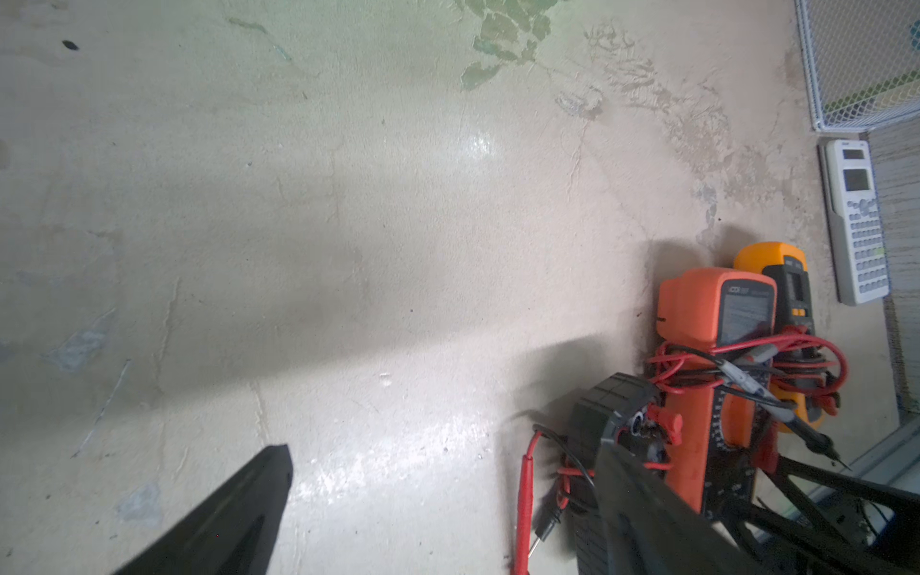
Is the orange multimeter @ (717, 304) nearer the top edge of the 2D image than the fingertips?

yes

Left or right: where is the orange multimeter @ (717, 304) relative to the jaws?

right

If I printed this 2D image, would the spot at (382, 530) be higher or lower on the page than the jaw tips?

lower

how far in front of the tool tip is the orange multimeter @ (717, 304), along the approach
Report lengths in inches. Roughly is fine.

approximately 5 inches

